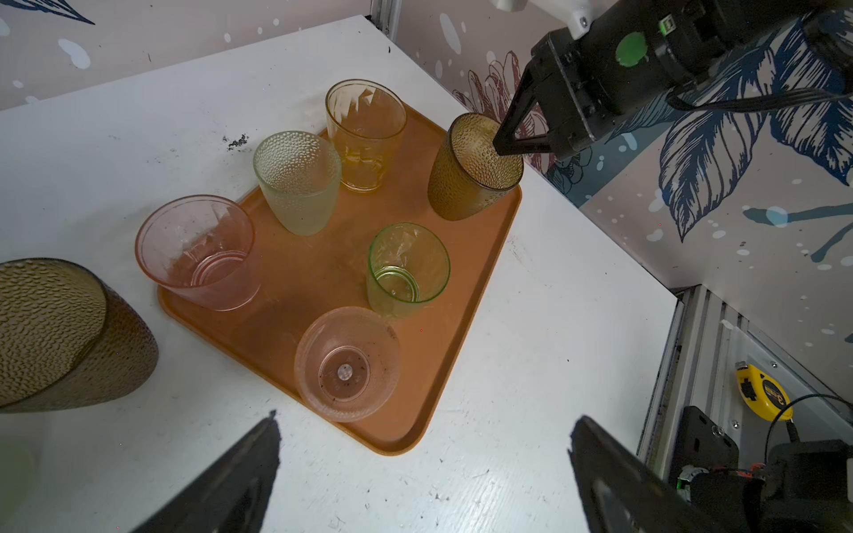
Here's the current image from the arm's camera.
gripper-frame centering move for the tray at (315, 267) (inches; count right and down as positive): [-4.4, 2.4]
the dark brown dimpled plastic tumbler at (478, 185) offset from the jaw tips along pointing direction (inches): 7.0
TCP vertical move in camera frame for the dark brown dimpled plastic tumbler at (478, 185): up
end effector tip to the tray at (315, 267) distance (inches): 10.0
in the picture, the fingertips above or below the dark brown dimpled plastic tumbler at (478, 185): below
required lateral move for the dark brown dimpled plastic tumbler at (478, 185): right
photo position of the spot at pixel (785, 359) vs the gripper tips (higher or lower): higher
